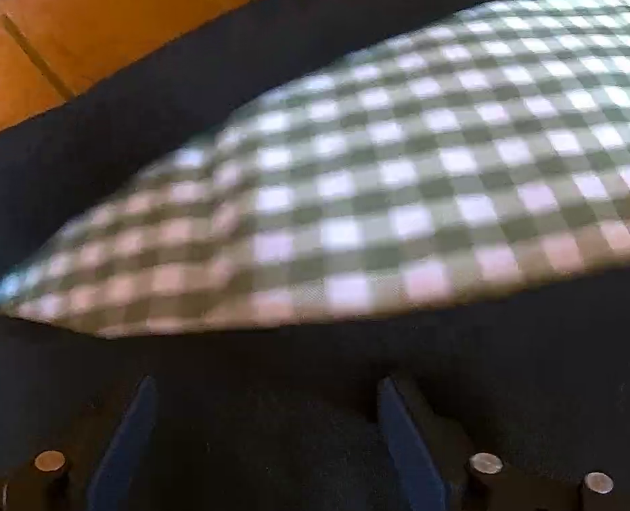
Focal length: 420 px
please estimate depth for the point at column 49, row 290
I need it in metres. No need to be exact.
approx. 0.19 m
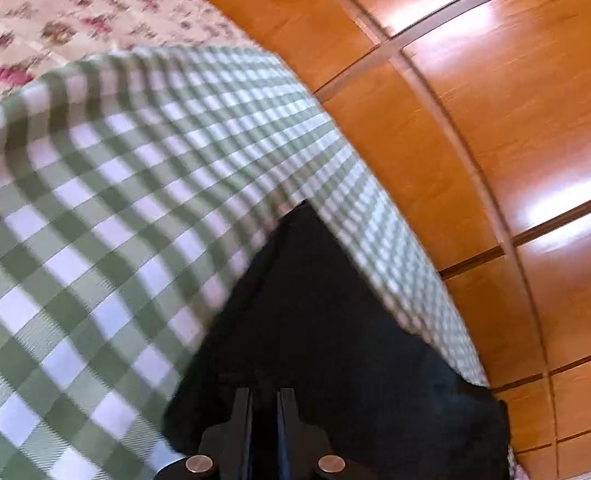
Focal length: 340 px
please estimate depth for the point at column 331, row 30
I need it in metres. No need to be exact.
approx. 0.46 m
